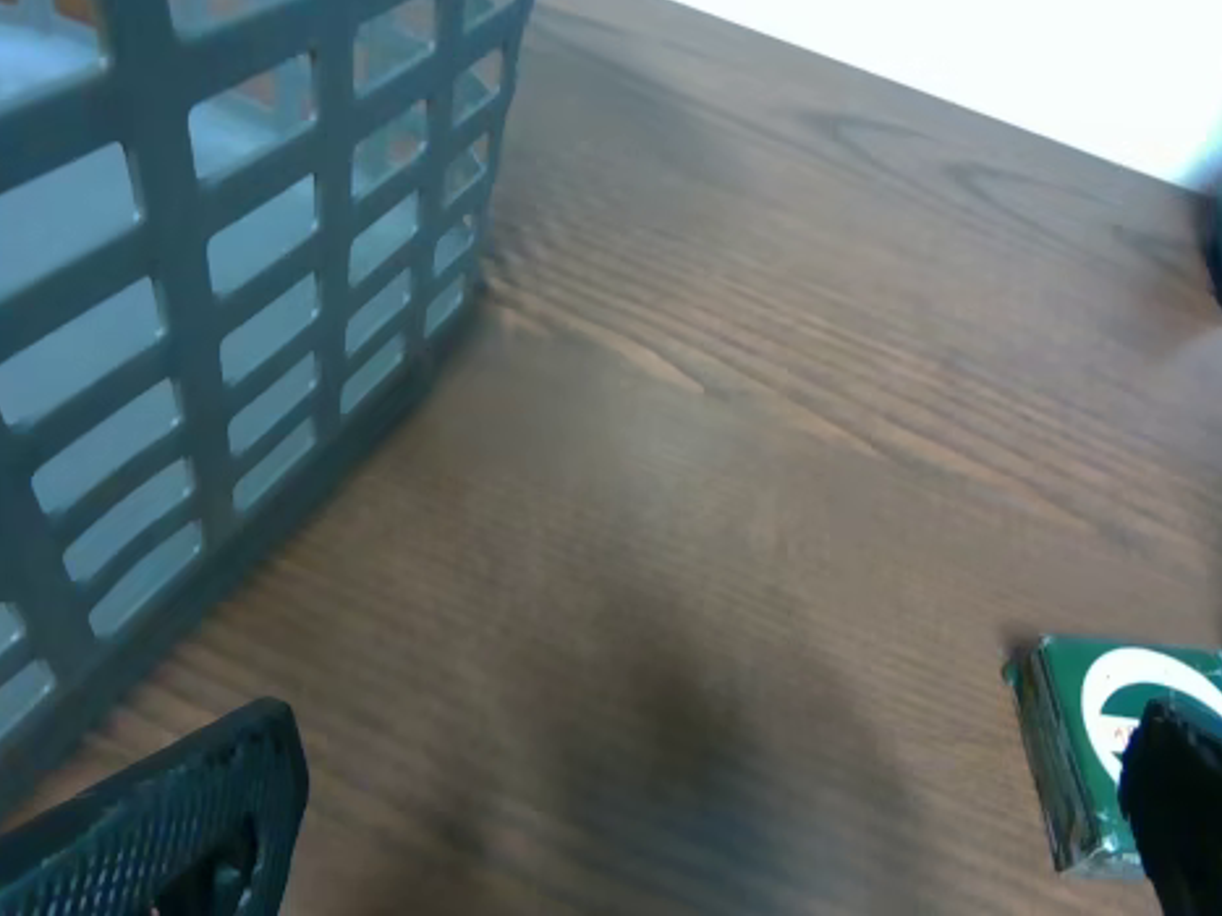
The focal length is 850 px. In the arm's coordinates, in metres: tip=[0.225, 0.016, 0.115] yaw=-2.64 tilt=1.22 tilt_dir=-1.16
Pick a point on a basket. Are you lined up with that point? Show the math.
Basket: at (184, 153)
Spot straight below the gripper: below the picture
Error right in the picture ~ -0.079 m
Error up in the picture ~ 0.070 m
Picture right, in the arm's axes = (cos(yaw), sin(yaw)) = (cos(-2.64), sin(-2.64)) = (-0.877, -0.481)
Picture up, in the arm's axes = (-sin(yaw), cos(yaw)) = (0.481, -0.877)
Move = error right * picture right + error up * picture up = -0.079 * (-0.877, -0.481) + 0.070 * (0.481, -0.877) = (0.103, -0.023) m
Goal = tip + move = (0.225, 0.016) + (0.103, -0.023) = (0.328, -0.007) m
Length of the move = sqrt(0.103**2 + (-0.023)**2) = 0.106 m
Lined up (within 0.02 m)? 0.106 >= 0.02, so no
